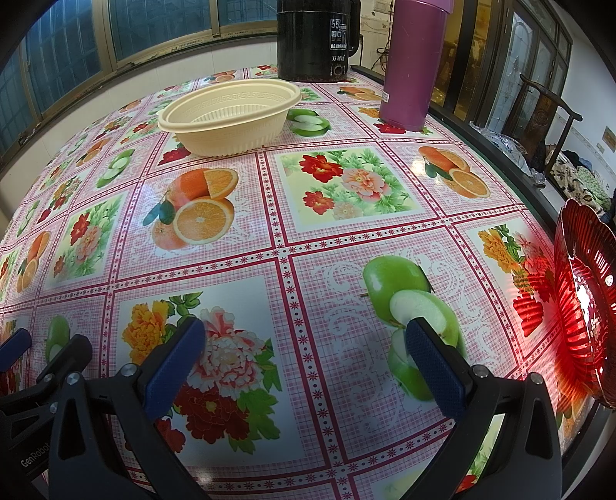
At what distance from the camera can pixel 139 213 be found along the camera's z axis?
0.527 feet

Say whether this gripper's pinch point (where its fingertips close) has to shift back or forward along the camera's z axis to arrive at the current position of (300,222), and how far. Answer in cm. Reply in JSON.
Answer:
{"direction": "forward", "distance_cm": 2.3}

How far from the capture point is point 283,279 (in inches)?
5.06

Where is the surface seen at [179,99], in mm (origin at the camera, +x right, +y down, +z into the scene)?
(-141, -173, 196)

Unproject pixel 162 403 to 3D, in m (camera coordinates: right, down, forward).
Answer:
(-0.049, 0.051, 0.058)

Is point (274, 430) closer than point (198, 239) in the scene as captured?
Yes

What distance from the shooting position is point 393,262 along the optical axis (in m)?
0.135

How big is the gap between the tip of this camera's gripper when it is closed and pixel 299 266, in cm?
3.0

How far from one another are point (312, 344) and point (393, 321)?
44 millimetres

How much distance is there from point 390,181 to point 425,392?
15.7 cm

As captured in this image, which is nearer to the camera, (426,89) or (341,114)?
(426,89)

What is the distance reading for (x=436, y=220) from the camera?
0.156 m

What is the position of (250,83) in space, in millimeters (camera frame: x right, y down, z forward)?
(-66, -207, 228)

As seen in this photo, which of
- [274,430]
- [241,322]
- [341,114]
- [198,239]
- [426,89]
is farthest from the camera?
[341,114]

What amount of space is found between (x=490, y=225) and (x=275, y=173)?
18.8 centimetres

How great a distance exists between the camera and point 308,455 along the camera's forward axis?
7.5 cm

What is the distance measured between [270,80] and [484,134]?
1337mm

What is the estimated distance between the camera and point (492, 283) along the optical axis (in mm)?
123

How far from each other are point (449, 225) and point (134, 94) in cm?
73.5

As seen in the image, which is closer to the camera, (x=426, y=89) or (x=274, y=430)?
(x=274, y=430)

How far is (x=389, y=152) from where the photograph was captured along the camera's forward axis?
20.9 cm

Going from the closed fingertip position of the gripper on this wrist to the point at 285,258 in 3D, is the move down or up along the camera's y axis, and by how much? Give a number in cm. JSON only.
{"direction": "up", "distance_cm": 3.4}

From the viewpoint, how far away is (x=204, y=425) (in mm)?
81

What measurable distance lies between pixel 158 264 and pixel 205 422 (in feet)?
0.331

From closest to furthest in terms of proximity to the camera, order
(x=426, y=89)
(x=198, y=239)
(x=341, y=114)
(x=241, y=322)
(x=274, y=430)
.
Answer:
(x=274, y=430)
(x=241, y=322)
(x=198, y=239)
(x=426, y=89)
(x=341, y=114)

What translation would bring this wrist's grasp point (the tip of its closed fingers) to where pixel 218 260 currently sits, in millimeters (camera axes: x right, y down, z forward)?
(-53, -33, 7)

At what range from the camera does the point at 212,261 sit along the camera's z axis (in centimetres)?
13.5
